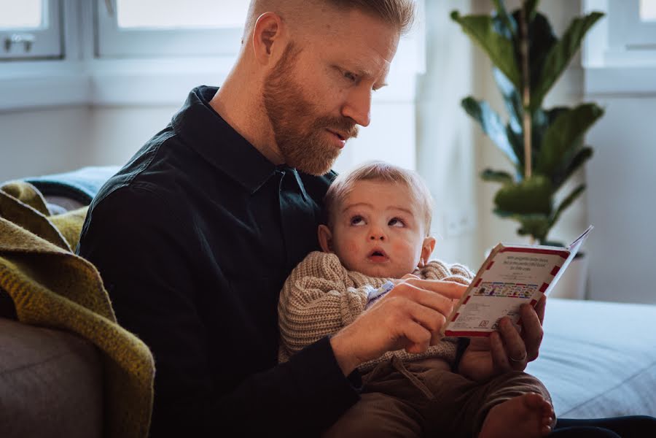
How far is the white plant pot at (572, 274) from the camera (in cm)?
345.5
